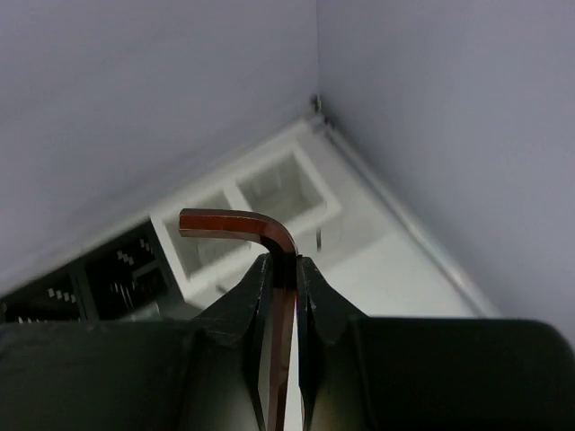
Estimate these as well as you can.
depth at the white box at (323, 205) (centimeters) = 38
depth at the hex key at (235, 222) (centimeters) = 13
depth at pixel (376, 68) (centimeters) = 42
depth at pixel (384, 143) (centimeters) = 50
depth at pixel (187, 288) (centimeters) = 36
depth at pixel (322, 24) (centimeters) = 48
